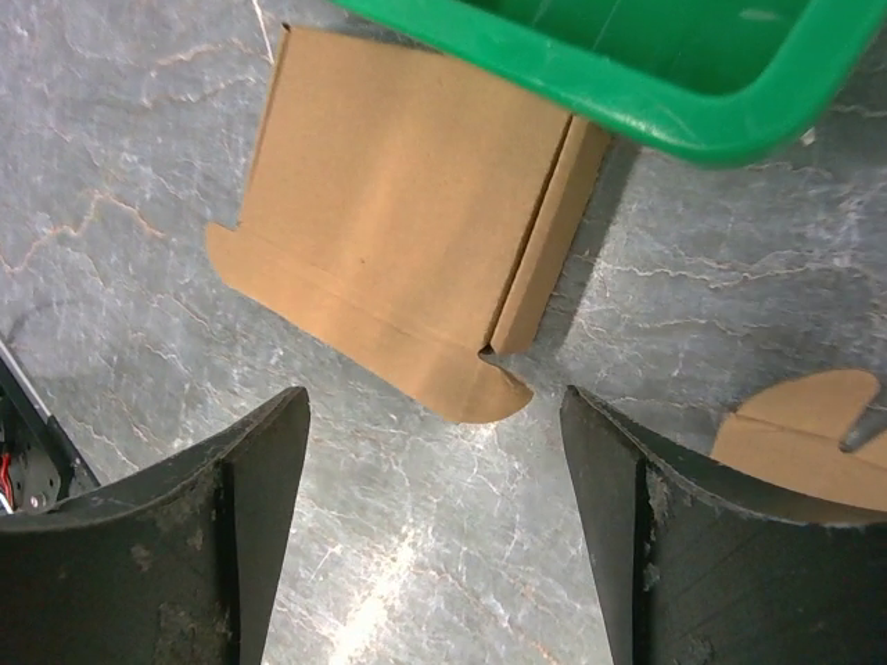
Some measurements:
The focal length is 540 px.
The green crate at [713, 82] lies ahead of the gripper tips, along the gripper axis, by 6.8 cm.
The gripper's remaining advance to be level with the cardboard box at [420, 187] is 6.8 cm.
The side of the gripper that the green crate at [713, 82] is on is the right.
